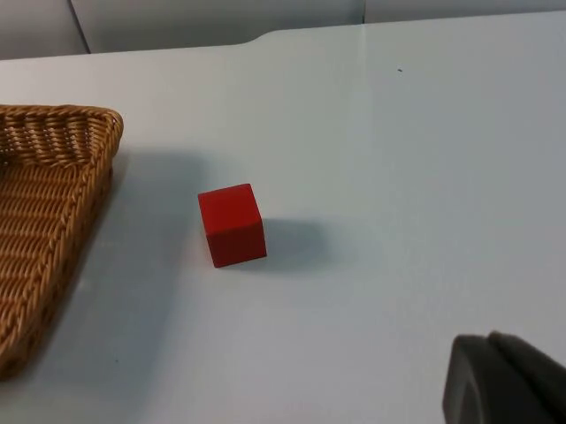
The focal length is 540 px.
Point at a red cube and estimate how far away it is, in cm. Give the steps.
Pixel: (228, 209)
Endpoints: (225, 188), (241, 261)
Apparent size = sqrt((241 - 225)^2 + (261 - 188)^2) = 75 px
Real size: about 6.7 cm
Depth = focal length * real size / apparent size = 540 * 6.7 / 75 = 48.2 cm
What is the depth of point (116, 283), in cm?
48.7
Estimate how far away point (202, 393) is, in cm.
41.3
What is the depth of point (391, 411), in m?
0.396
